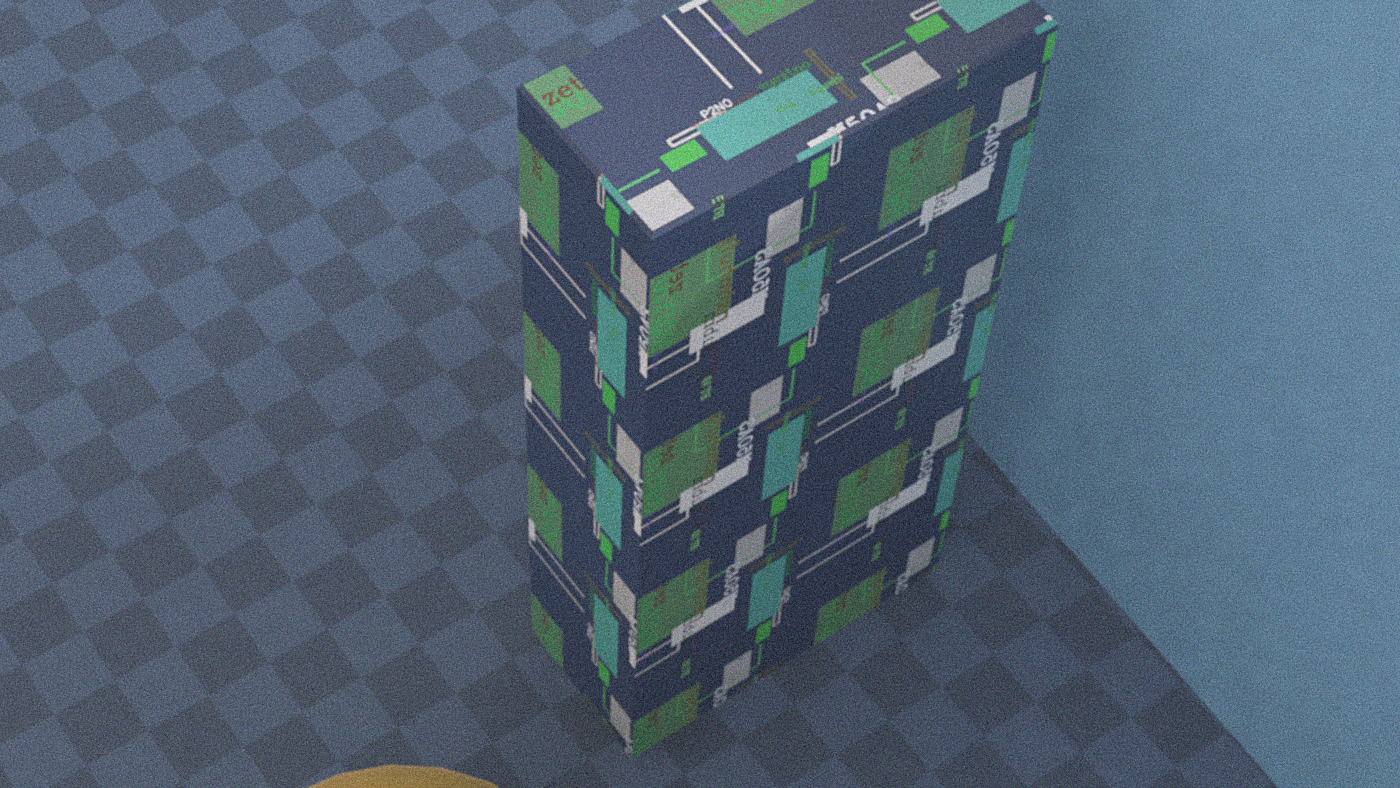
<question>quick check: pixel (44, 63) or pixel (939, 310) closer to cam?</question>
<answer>pixel (939, 310)</answer>
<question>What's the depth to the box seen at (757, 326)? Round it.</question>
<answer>17 in</answer>
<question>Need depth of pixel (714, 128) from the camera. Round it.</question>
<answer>16 in</answer>
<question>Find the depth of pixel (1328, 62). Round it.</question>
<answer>17 in</answer>
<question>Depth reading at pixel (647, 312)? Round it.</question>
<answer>16 in</answer>
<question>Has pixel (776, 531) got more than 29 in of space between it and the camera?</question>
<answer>no</answer>
